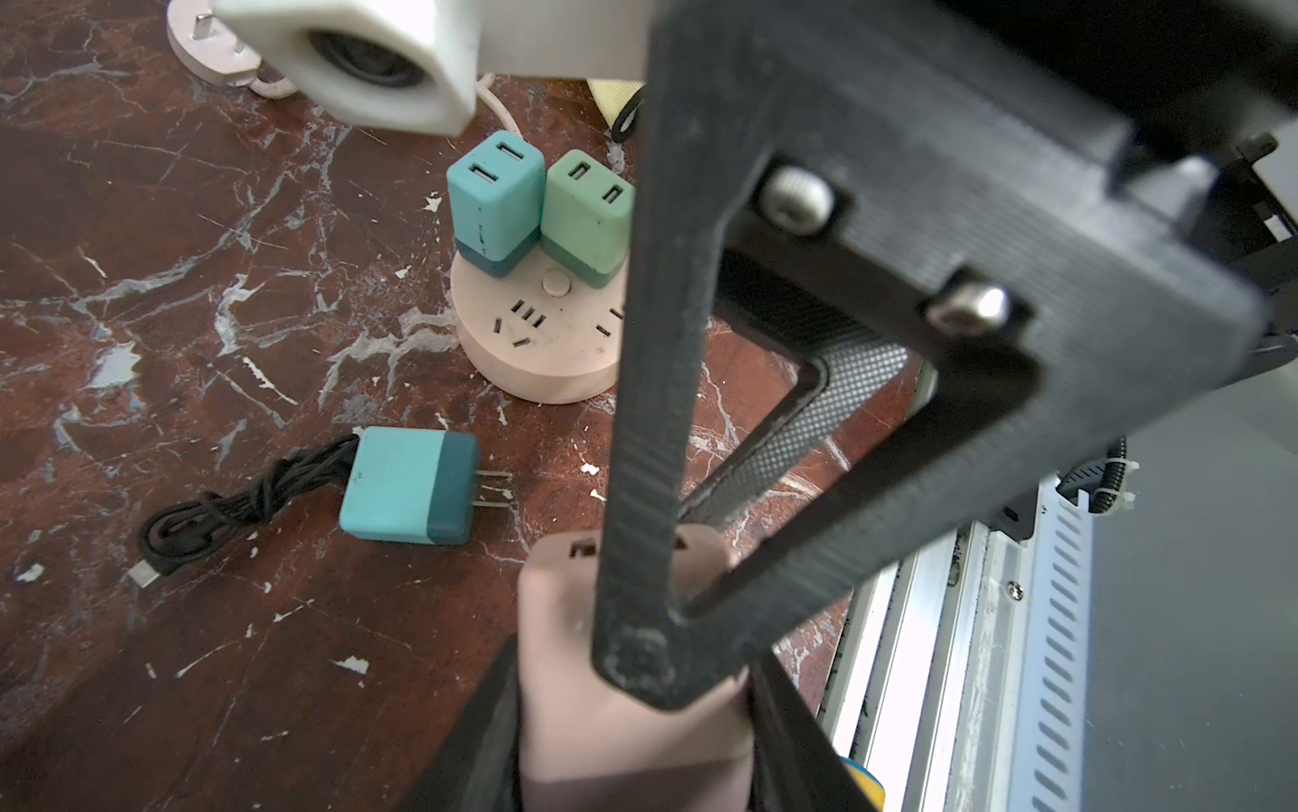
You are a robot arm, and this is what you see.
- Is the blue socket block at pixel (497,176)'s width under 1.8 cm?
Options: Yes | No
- No
